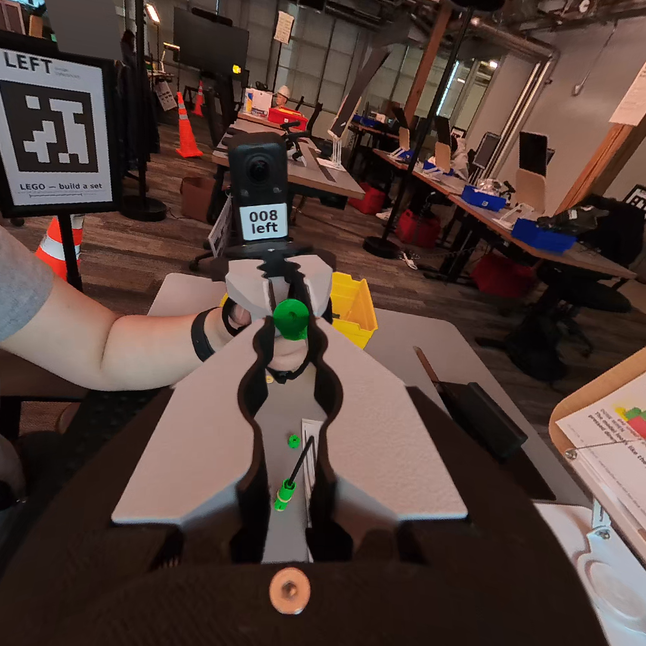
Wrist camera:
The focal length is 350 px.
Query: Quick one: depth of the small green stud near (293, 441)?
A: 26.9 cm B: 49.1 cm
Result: B
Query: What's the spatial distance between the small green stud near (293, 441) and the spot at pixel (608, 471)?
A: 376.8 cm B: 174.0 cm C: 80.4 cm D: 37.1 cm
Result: D
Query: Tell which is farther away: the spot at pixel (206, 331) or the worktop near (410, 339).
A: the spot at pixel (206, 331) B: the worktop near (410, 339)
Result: B
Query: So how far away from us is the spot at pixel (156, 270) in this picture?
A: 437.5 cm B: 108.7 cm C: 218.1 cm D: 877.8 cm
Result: C
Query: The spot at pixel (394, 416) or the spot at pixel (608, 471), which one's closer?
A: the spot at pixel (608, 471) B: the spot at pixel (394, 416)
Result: B
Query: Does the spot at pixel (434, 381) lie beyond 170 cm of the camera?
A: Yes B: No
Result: B
